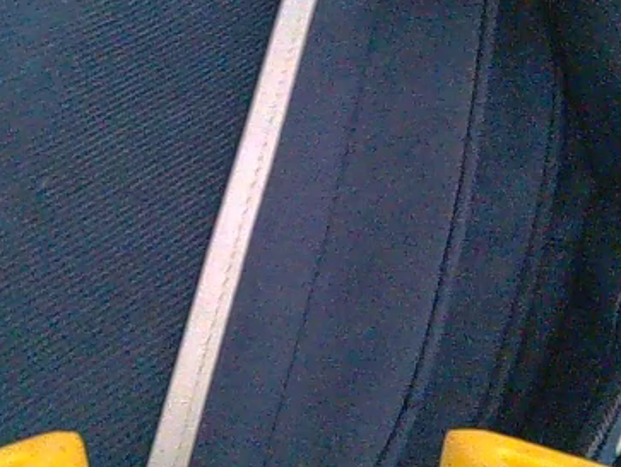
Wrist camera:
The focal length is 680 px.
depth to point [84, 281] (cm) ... 16
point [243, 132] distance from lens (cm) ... 17
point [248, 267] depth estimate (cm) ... 17
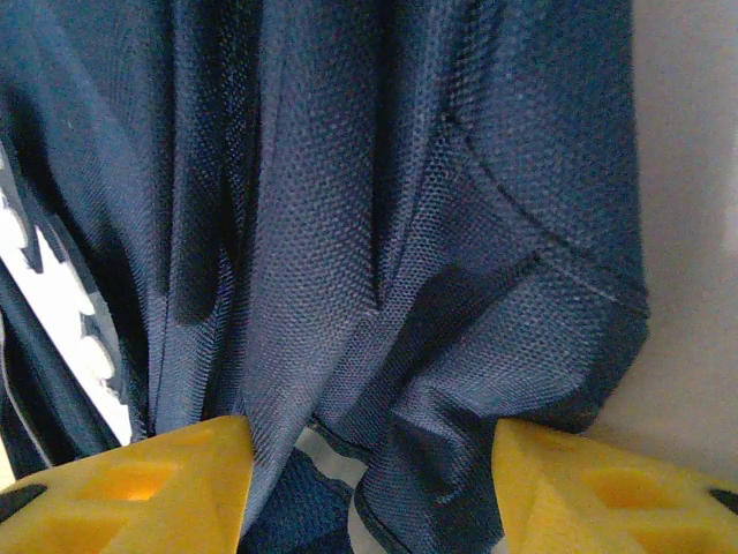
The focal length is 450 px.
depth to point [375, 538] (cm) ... 10
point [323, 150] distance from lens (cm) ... 6
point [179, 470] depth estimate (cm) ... 7
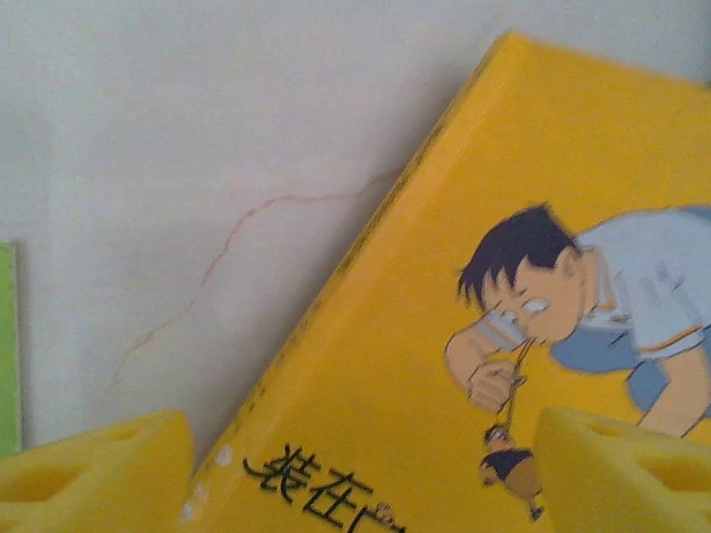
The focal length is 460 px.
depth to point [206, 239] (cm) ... 14
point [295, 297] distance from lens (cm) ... 15
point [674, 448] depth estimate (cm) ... 7
